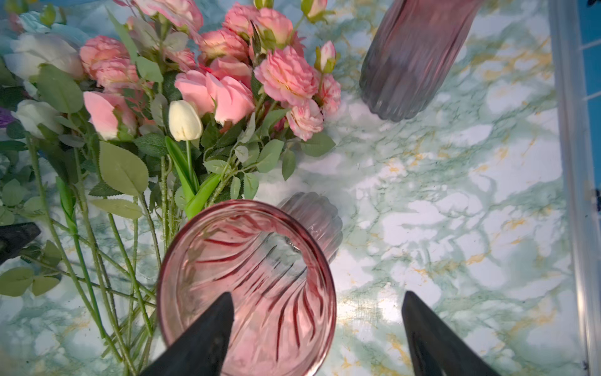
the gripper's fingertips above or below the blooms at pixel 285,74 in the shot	below
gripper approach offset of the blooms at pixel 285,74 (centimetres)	19.0
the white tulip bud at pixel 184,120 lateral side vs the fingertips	left
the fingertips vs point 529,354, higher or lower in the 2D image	higher
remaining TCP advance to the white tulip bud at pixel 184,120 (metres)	0.185
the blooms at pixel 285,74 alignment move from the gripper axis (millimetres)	left by 31 and up by 85
